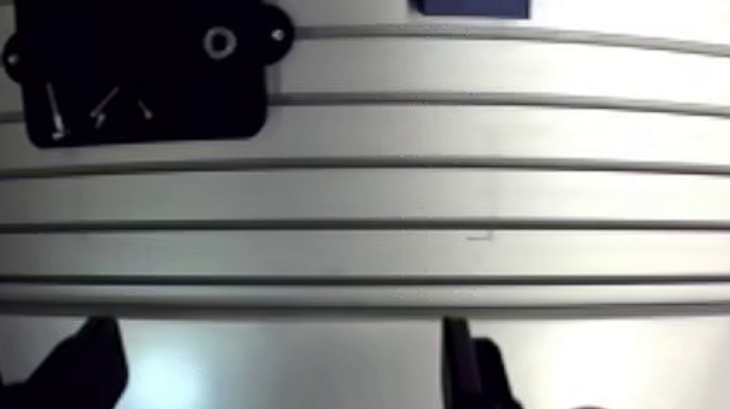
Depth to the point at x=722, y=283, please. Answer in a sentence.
From the look of it, the point at x=722, y=283 is 52.8 centimeters from the camera.
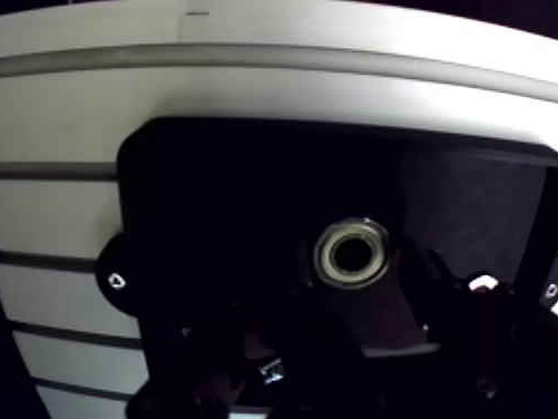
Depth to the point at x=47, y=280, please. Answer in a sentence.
From the look of it, the point at x=47, y=280 is 20.2 centimeters from the camera.
